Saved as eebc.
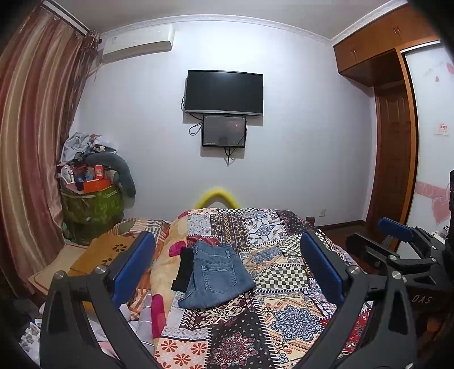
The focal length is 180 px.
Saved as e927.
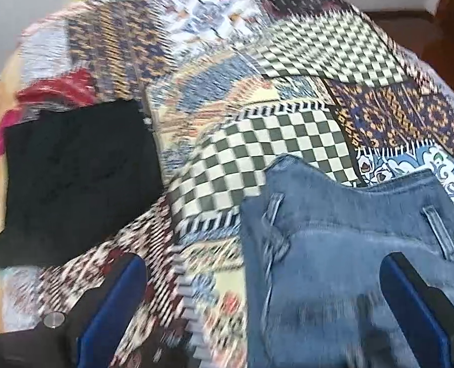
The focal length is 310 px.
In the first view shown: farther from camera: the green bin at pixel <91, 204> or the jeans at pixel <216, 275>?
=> The green bin.
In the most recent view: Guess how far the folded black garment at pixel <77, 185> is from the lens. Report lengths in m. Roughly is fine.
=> 0.4 m.
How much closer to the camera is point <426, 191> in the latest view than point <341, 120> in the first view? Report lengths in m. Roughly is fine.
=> 1.5 m.
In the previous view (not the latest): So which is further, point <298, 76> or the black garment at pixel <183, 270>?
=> Point <298, 76>.
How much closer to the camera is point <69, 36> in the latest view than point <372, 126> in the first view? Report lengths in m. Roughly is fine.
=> 1.2 m.
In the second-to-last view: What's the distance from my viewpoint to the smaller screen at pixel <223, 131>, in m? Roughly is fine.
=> 1.5 m.
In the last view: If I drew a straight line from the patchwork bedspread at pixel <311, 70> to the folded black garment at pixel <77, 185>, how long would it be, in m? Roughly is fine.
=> 0.4 m.
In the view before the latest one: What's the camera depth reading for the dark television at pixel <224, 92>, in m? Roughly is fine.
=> 1.4 m.
